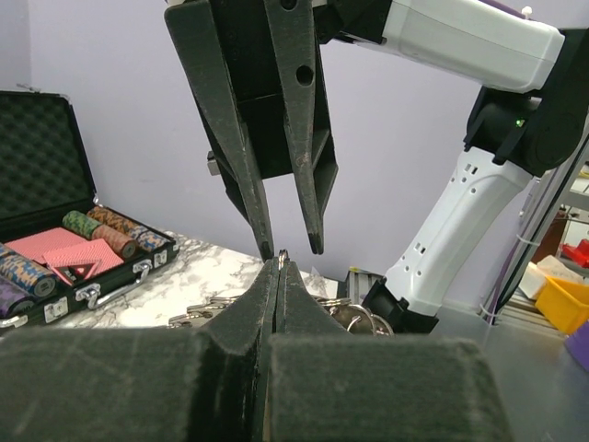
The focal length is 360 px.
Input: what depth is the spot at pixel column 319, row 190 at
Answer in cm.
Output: Roughly 19.4 centimetres.
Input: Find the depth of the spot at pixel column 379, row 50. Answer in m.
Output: 0.300 metres from the camera.
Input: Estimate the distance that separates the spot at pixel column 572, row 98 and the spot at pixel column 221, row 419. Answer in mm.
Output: They're about 408 millimetres apart.
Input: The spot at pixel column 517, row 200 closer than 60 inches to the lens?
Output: yes
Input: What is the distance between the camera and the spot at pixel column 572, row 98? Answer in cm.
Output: Estimated at 32.6 centimetres.
